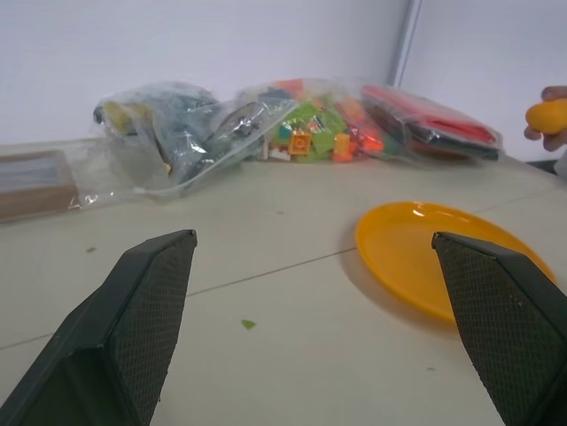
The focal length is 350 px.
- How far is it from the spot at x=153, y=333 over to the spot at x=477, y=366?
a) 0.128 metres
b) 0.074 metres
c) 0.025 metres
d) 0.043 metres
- b
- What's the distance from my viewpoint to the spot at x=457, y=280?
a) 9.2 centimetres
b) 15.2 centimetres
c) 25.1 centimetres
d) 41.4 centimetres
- a
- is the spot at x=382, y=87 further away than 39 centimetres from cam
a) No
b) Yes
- b
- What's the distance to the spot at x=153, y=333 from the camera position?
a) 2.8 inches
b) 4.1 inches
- a
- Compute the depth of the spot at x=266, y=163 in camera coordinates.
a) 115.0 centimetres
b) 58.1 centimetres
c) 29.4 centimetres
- b
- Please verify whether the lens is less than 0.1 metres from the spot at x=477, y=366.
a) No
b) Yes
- b
